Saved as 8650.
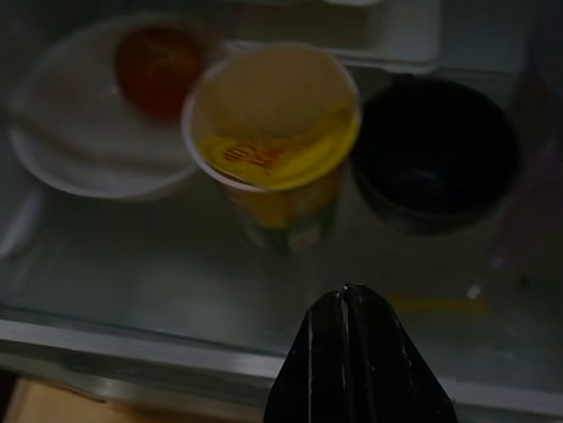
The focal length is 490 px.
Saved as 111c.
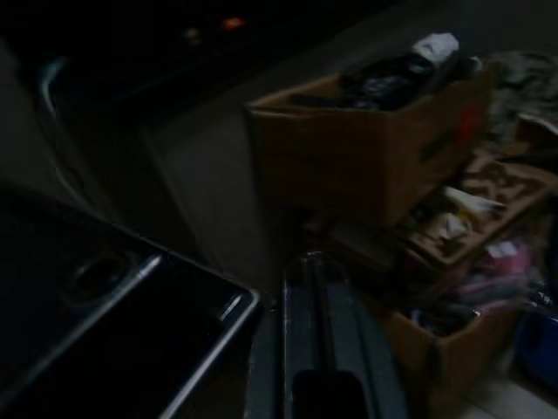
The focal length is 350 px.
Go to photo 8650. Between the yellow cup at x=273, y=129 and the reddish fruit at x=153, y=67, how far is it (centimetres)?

11.1 cm

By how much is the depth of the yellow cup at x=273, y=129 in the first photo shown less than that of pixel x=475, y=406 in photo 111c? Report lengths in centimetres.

57.4 cm

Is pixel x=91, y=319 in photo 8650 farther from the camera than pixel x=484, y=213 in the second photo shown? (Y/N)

N

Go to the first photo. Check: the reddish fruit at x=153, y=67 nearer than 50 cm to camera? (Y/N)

Y

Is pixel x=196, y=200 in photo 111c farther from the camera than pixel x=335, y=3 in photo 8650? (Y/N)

Y

